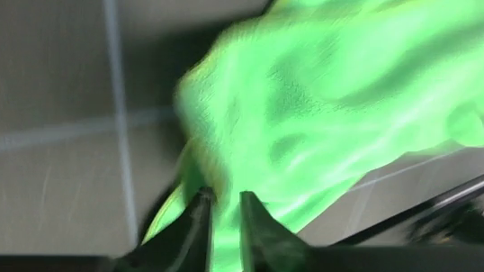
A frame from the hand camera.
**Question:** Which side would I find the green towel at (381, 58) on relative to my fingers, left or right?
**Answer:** Right.

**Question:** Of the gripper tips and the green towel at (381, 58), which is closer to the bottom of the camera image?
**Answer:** The gripper tips.

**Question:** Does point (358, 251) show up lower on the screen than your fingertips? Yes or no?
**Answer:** Yes.

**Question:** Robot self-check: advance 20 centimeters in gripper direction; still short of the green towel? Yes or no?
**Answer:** No.

